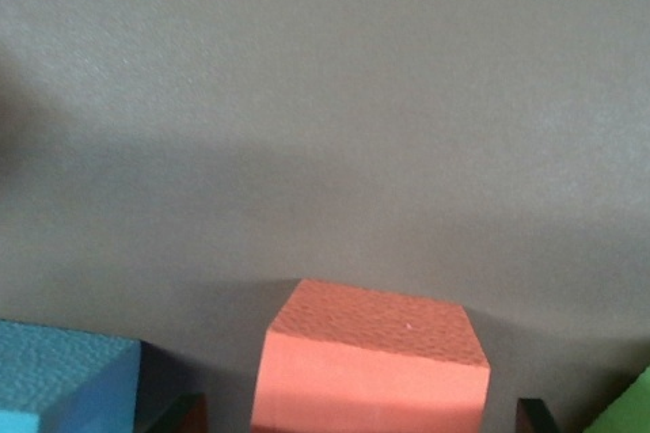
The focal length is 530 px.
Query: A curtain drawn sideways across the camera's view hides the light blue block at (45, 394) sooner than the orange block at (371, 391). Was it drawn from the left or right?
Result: Left
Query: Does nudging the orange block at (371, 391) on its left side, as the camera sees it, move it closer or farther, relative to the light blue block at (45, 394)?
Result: Farther
